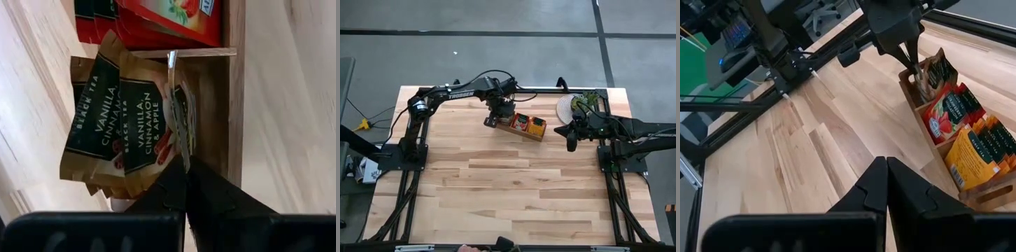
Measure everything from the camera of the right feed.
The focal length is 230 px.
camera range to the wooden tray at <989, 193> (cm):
22.7
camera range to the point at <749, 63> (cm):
90.6
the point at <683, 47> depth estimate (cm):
287.6
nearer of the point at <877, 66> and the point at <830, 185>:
point at <830, 185>
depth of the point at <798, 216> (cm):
3.6
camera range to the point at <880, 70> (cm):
53.6
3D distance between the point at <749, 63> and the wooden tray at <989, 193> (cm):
91.5
